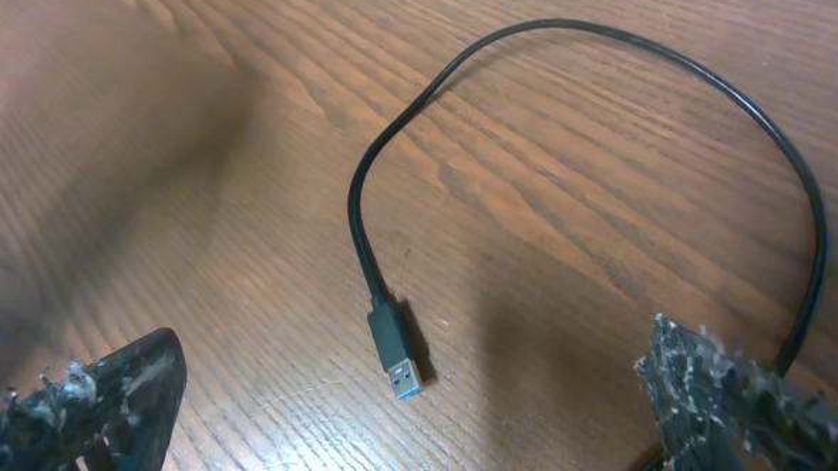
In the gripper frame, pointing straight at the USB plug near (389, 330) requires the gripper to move down.
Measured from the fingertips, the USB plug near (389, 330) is 10 cm away.
